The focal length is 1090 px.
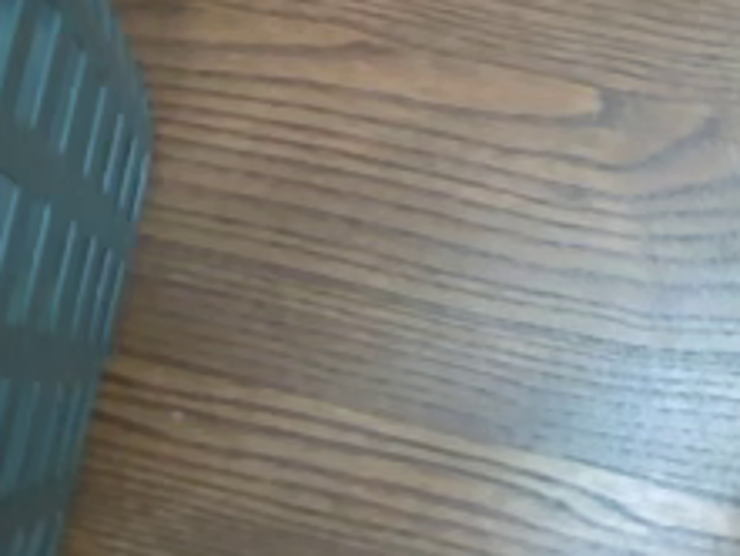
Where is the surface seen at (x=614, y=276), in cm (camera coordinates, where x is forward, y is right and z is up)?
(35.5, 8.0, 0.1)

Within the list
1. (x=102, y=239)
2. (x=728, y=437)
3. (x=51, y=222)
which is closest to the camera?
(x=51, y=222)

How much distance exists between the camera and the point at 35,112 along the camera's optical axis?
21.5cm

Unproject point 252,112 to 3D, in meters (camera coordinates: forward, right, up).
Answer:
(0.368, -0.040, 0.057)

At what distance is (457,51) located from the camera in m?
0.367

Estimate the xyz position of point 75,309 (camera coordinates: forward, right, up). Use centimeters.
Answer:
(28.7, -7.7, -0.8)

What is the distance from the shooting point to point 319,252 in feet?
1.184

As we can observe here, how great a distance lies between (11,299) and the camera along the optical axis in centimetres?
22.6

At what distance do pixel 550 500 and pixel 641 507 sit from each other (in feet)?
0.093

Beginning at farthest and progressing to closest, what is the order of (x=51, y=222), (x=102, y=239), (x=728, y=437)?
(x=728, y=437)
(x=102, y=239)
(x=51, y=222)

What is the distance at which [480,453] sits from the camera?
0.350 meters

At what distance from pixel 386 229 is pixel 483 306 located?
1.60 inches

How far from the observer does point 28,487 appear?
275 millimetres

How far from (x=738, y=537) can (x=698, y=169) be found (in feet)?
0.387

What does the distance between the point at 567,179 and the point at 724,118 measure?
5.7 centimetres

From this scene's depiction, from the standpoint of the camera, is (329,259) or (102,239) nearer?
(102,239)

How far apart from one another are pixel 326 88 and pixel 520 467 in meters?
0.140

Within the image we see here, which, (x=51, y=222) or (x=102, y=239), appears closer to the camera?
(x=51, y=222)

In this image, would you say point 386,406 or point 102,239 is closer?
point 102,239

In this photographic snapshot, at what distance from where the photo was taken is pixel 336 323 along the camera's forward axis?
358mm

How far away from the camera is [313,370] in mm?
356

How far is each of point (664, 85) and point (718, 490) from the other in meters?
0.133

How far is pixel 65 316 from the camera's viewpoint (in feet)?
0.917
